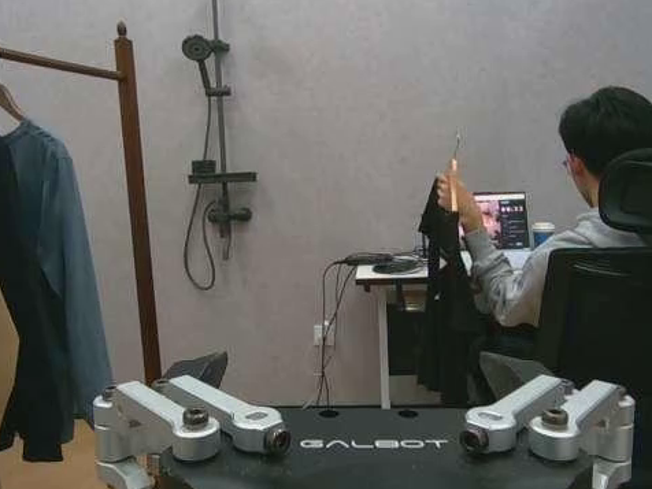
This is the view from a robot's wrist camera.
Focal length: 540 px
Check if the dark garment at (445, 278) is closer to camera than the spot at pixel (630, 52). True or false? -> true
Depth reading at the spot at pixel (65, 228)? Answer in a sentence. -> It's roughly 1.10 m from the lens.
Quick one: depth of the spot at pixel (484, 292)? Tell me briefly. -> Maybe 1.36 m.
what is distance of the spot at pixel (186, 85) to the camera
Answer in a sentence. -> That's 2.38 m.
